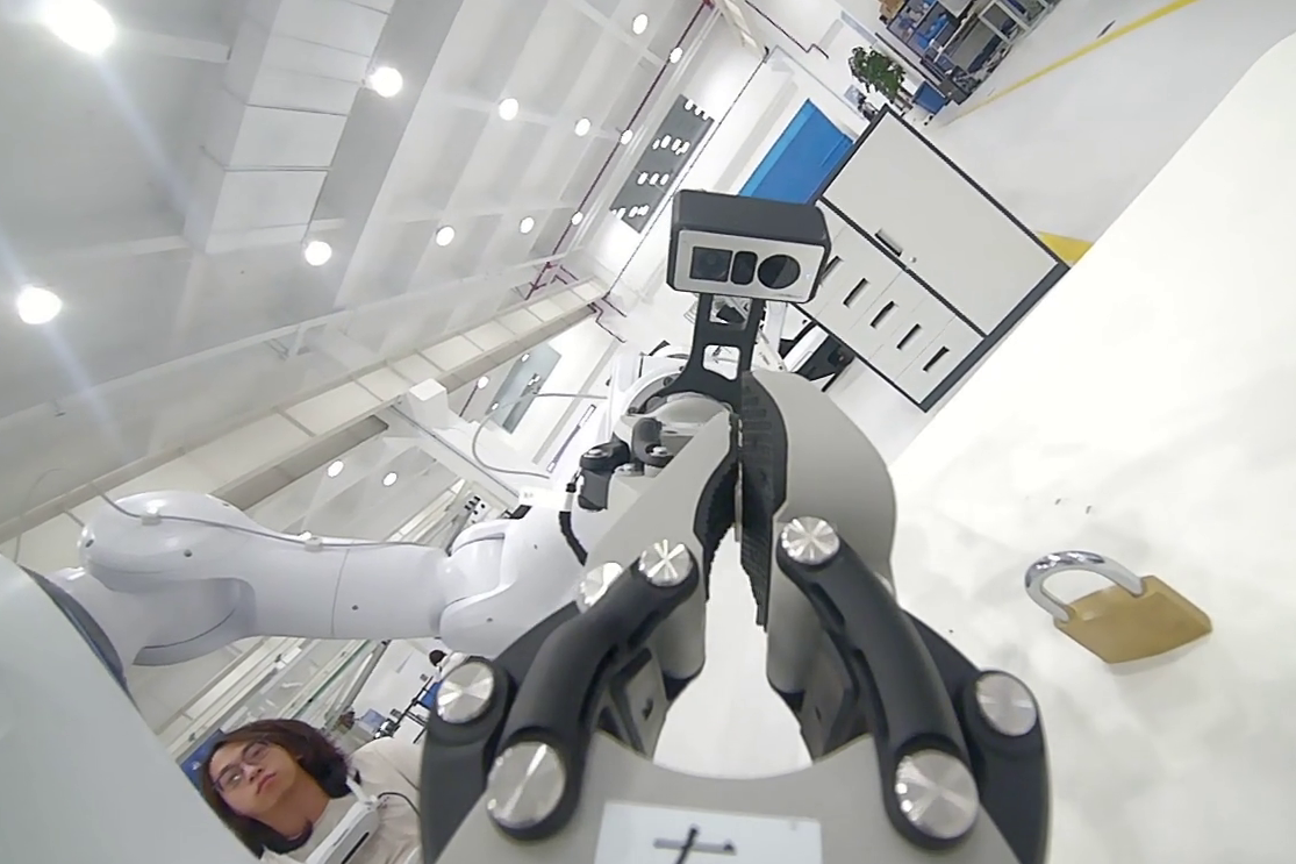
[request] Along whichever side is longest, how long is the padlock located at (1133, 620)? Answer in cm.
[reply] 6.2 cm
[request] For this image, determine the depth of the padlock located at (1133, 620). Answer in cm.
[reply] 20.3 cm
